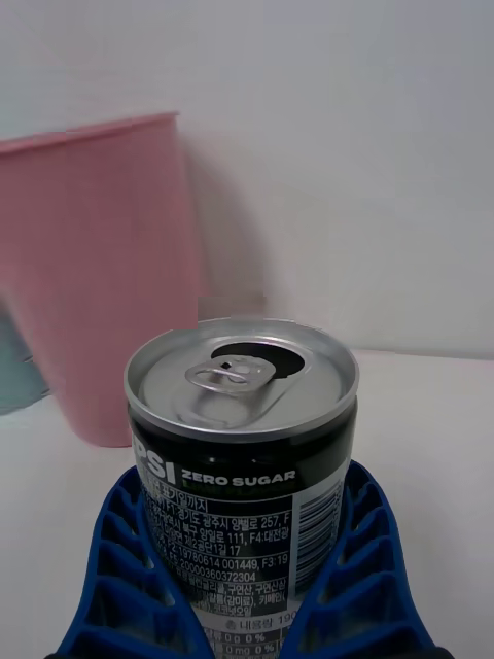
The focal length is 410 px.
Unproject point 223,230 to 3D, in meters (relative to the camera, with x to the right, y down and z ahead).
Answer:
(-0.017, -0.092, 0.363)

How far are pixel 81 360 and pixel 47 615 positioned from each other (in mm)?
147

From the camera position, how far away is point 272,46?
0.277 m

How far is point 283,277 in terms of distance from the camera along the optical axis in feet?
1.212

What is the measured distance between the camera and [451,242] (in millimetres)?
309

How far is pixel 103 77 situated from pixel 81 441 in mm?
297

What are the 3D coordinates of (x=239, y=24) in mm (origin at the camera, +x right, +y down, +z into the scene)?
(-2, -213, 276)

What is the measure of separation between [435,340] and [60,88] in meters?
0.392

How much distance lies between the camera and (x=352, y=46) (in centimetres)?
26.3

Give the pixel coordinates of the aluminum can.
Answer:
(244, 431)

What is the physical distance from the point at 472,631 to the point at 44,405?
1.167 feet

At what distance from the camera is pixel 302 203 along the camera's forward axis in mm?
329

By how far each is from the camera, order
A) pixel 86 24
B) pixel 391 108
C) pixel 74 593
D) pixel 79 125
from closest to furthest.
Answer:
pixel 74 593, pixel 391 108, pixel 86 24, pixel 79 125

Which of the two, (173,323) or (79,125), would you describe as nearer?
(173,323)

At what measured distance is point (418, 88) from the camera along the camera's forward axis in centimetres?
26.4

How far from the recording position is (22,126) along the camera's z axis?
1.231 ft

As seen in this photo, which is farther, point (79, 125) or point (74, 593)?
point (79, 125)

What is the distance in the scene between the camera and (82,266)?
24.4 cm
